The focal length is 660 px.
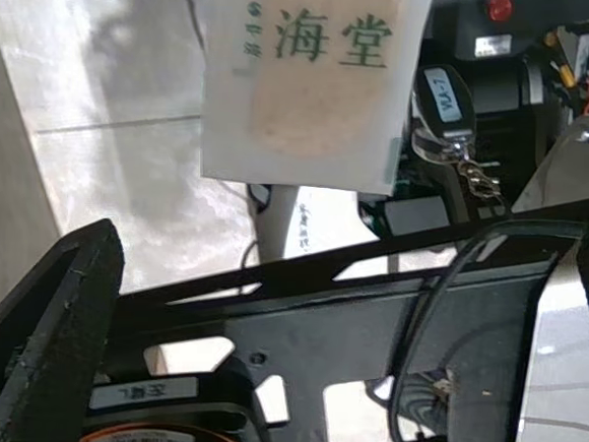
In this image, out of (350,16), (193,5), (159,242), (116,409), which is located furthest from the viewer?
(159,242)

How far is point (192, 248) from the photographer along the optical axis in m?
1.189

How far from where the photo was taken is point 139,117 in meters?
1.047

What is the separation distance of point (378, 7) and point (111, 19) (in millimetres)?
922

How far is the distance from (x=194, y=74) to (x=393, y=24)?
935 millimetres

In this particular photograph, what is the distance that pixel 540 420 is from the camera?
0.276 metres

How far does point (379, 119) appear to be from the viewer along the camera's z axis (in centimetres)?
12.7

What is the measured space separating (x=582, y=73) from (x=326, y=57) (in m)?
0.820

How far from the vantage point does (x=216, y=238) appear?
3.886 ft

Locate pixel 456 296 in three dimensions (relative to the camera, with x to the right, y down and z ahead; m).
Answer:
(0.061, 0.028, 0.247)

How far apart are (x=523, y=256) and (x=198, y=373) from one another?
0.430 feet

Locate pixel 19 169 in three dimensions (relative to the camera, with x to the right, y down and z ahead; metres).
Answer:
(-0.404, -0.075, 0.987)

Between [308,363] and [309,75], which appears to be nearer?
[309,75]

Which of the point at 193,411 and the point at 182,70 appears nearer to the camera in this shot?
the point at 193,411

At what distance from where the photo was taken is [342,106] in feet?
0.412

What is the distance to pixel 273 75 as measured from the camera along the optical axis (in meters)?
0.122

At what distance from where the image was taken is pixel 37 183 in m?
1.053

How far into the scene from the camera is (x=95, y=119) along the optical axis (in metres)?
1.040

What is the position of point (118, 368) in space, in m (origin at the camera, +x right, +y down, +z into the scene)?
(-0.067, 0.056, 0.250)

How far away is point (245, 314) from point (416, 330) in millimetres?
64

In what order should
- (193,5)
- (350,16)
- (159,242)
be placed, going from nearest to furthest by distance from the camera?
(350,16), (193,5), (159,242)
